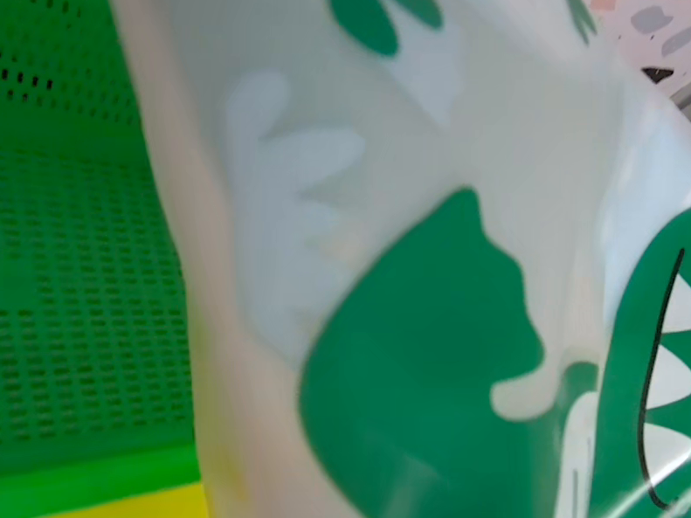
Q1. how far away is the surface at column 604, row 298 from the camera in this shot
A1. 0.12 m.

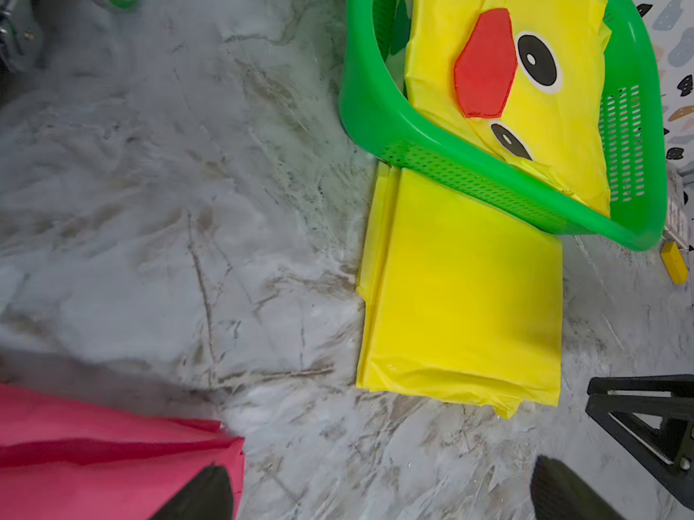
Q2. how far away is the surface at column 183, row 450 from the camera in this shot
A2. 0.20 m.

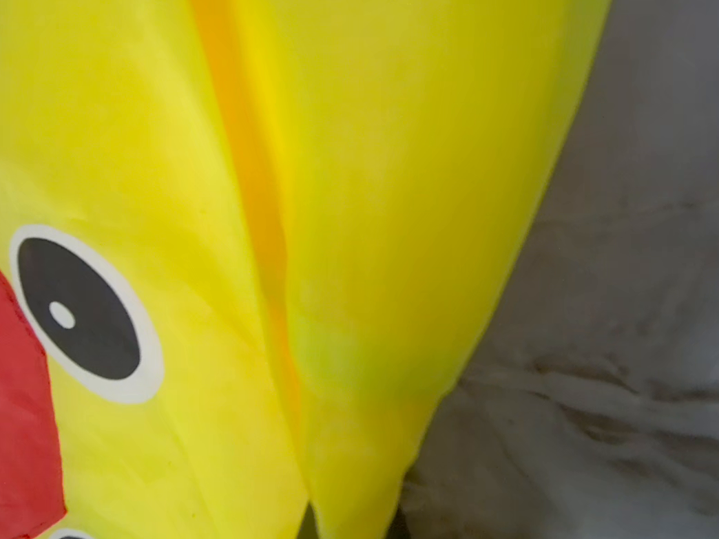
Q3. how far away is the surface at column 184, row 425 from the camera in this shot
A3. 0.11 m.

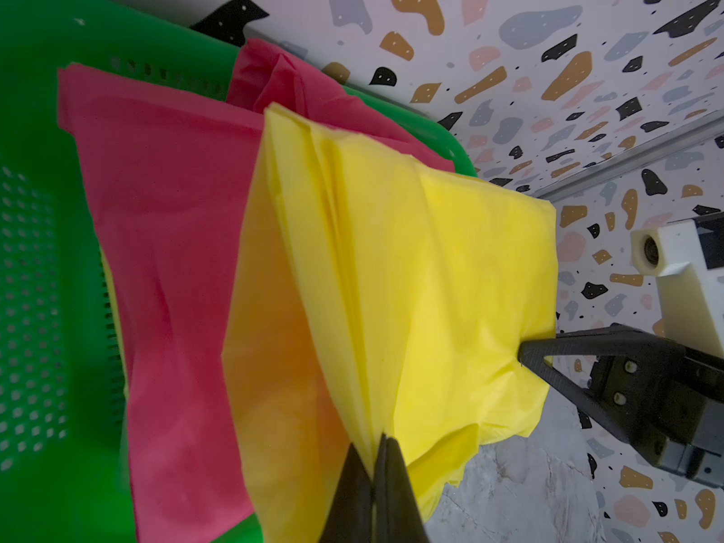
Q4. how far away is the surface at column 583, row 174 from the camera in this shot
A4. 0.55 m.

